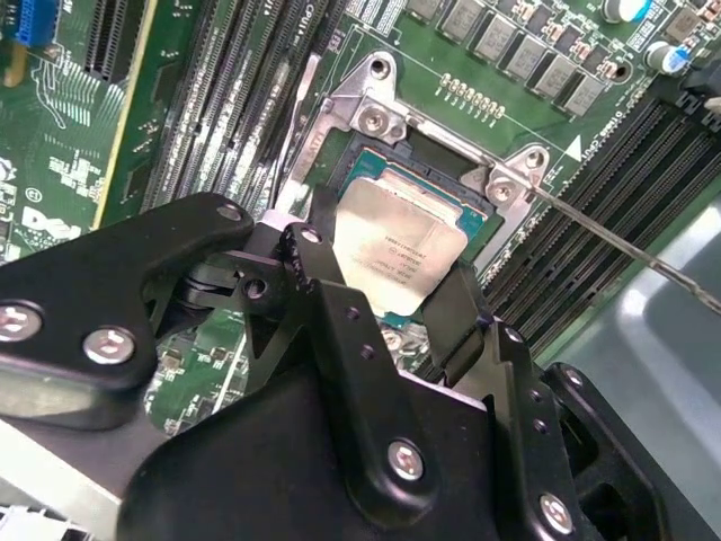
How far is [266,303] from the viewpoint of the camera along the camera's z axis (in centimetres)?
10.9

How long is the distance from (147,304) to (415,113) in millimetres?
90

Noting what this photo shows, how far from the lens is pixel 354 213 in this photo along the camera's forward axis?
14.2 centimetres

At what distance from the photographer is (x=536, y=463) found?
7.7 cm

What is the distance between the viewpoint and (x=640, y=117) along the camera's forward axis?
0.429ft

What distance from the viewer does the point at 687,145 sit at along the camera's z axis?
0.14 metres

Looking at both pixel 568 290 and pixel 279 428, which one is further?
pixel 568 290

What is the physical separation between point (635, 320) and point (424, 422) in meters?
0.12

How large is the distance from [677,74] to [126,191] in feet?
0.52

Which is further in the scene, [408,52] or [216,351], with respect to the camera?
[216,351]

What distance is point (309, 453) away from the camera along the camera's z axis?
0.07m

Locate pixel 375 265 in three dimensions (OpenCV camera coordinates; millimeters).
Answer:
(6, -1, 152)

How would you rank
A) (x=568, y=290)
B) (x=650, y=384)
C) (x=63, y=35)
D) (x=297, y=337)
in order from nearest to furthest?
(x=297, y=337), (x=63, y=35), (x=650, y=384), (x=568, y=290)

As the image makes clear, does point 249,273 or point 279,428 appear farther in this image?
point 249,273

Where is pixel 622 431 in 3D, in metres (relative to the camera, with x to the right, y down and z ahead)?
(0.062, 0.038, 0.103)

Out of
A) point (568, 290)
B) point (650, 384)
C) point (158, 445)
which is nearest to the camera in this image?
point (158, 445)

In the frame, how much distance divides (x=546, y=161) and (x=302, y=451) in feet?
0.39

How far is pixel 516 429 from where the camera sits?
0.273 ft

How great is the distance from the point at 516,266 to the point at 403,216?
5.0 cm

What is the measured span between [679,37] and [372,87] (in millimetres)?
86

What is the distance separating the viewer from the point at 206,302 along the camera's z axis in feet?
0.34

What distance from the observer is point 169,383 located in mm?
196

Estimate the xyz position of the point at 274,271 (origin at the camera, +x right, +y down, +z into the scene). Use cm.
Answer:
(-2.0, 0.1, 10.7)
